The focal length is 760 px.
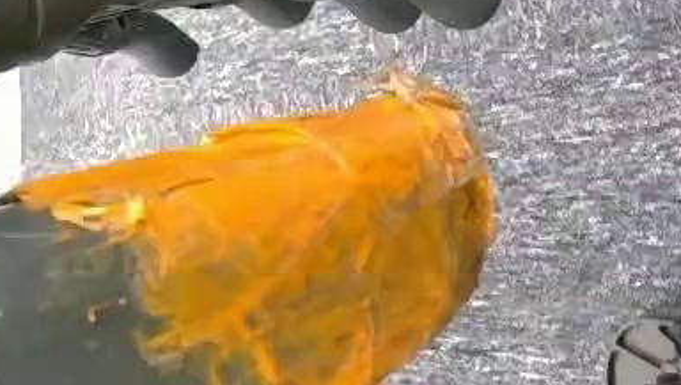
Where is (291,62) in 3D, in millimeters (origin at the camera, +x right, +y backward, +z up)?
(-54, -808, 136)

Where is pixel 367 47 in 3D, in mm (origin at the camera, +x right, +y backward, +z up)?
(24, -741, 139)

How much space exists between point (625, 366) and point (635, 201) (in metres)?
0.122

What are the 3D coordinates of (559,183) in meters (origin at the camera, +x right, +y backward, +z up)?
(0.171, -0.615, 0.006)

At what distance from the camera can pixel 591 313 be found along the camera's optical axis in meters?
0.600

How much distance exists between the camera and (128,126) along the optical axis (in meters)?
1.016

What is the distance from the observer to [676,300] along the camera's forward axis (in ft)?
1.830

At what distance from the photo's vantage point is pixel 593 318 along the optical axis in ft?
1.970

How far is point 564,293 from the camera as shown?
615 millimetres

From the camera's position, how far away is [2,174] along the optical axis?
122.1 centimetres

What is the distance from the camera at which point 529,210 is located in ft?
2.077

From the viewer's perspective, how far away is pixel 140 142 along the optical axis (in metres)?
0.999

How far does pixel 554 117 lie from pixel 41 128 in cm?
85.8

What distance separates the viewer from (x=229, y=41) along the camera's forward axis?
87.3 cm
